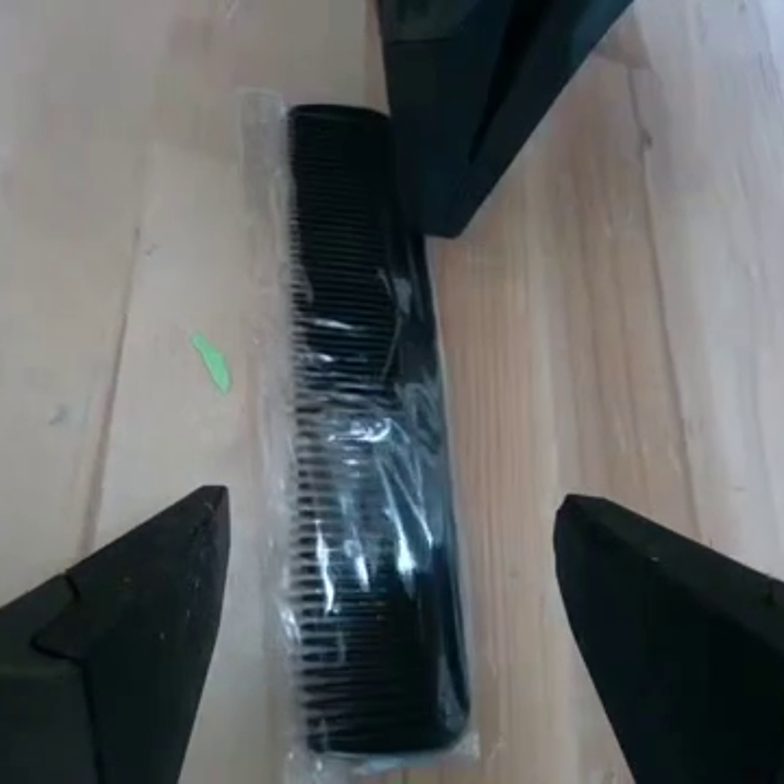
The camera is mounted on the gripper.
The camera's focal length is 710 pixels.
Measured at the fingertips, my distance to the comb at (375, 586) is 2 cm.
